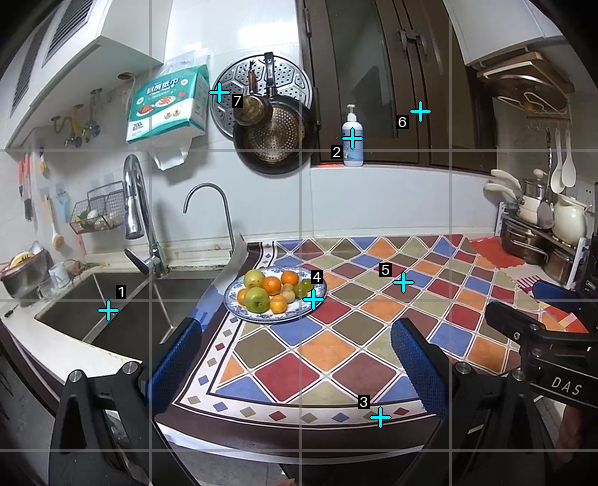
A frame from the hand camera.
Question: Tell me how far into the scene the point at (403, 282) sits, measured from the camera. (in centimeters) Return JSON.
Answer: {"estimate_cm": 48.8}

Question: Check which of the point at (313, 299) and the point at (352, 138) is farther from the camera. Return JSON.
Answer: {"estimate": "point at (352, 138)"}

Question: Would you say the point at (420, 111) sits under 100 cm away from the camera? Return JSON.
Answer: {"estimate": true}

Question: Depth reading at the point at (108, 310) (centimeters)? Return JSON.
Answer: {"estimate_cm": 47.3}

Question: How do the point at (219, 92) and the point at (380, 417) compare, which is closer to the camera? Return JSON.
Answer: {"estimate": "point at (380, 417)"}

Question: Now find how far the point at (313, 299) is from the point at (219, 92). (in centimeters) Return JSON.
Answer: {"estimate_cm": 61.3}

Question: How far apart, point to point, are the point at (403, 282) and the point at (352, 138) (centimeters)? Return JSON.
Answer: {"estimate_cm": 41.2}

